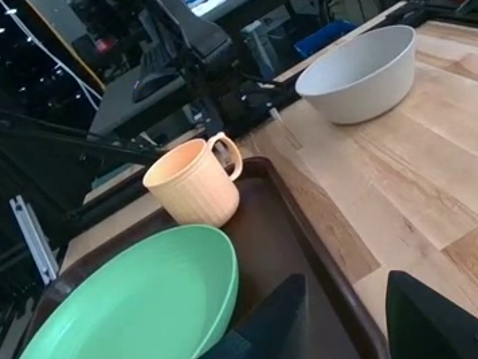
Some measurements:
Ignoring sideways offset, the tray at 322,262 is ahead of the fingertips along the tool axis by twenty-four centimetres.
